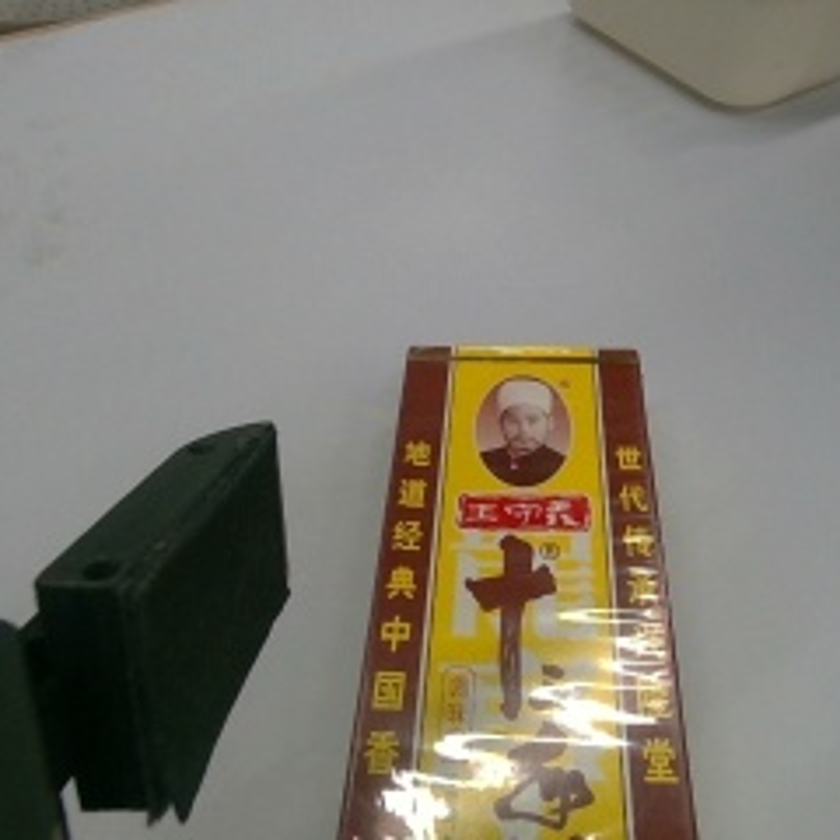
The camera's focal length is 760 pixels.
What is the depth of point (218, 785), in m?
0.148
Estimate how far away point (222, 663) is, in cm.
8.1
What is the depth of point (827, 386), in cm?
21.5
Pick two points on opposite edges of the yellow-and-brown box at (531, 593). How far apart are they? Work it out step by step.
True span: about 5.7 cm
Edges: (376, 593), (666, 593)
Span in pixels = 666 - 376 = 290 px
